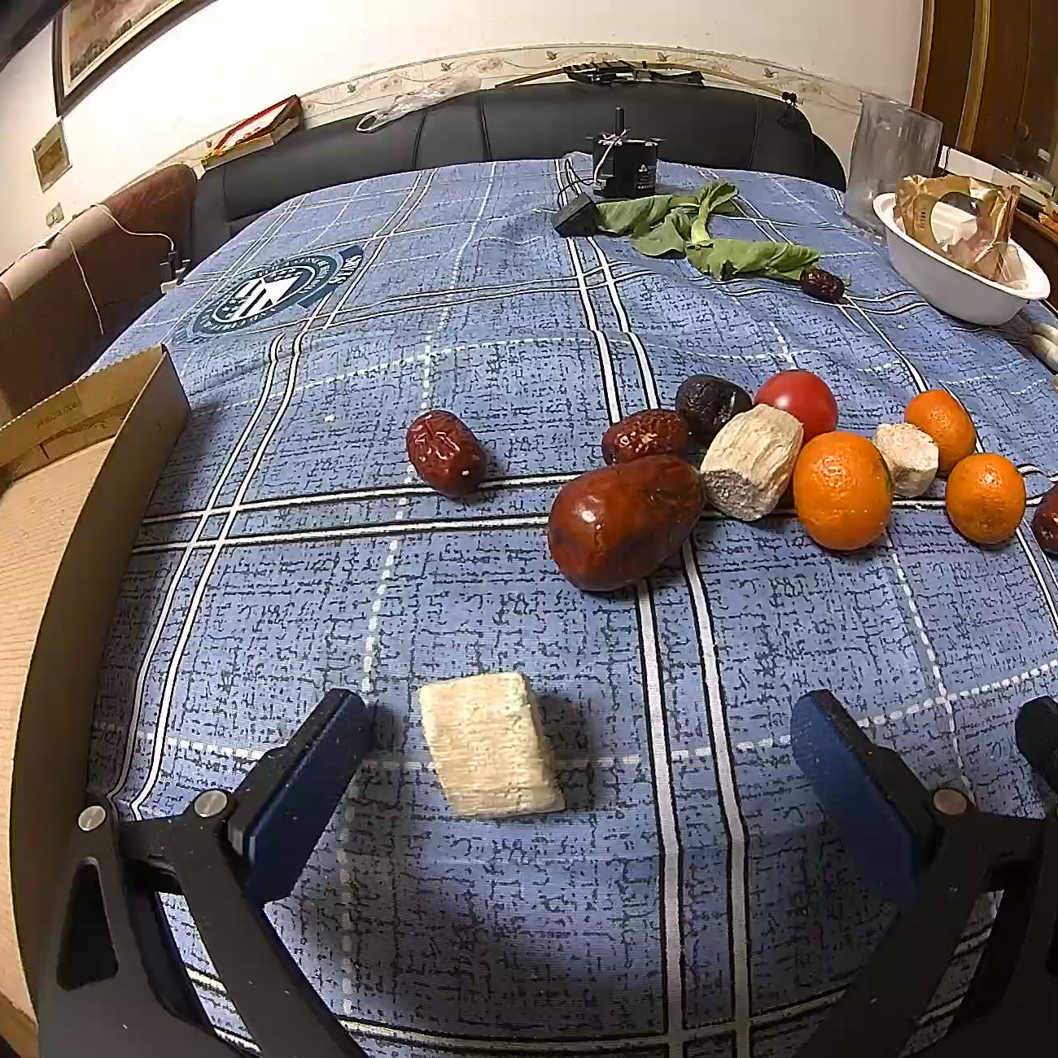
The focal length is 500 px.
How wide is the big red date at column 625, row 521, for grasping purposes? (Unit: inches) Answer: Approx. 1.2 inches.
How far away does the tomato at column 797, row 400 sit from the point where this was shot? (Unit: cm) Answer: Approx. 14.8 centimeters.
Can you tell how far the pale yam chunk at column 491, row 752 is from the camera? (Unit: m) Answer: Approx. 0.084 meters.
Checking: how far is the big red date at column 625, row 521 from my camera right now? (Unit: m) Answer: Approx. 0.119 meters.
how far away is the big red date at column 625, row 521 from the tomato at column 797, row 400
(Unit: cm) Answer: Approx. 7.9 centimeters.
